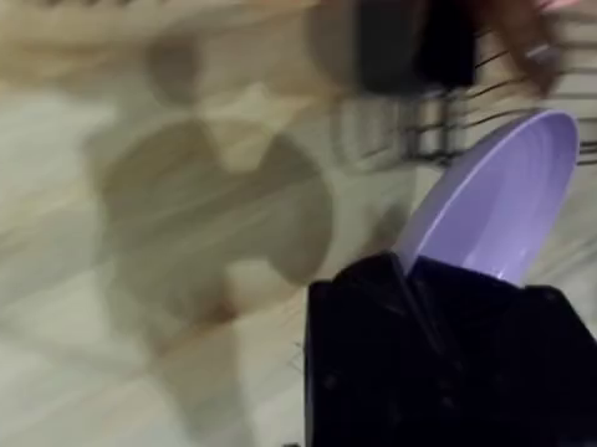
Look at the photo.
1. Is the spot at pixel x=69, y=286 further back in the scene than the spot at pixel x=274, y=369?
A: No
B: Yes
A
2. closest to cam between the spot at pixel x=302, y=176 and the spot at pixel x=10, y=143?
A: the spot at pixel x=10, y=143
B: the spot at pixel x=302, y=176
A
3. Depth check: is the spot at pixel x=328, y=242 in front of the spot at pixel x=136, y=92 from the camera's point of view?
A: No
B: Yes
A
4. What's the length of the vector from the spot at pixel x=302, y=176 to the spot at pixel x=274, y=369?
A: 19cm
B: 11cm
A
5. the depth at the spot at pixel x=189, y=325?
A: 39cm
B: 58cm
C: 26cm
A
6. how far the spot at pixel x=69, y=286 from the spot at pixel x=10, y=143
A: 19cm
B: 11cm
B
